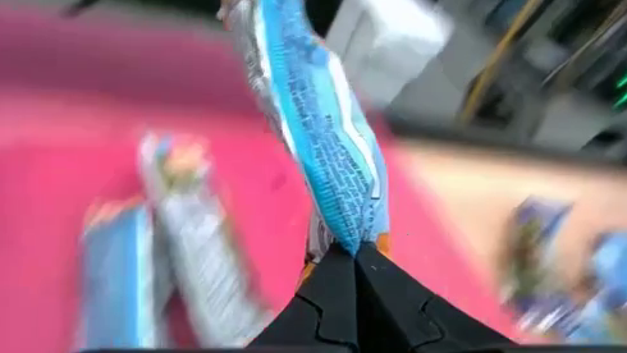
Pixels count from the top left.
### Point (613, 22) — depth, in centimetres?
324

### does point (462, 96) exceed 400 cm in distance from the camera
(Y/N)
N

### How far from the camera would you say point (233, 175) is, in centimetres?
25

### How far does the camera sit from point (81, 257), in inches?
7

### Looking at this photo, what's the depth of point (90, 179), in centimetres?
20

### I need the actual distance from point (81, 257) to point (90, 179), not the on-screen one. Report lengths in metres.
0.04

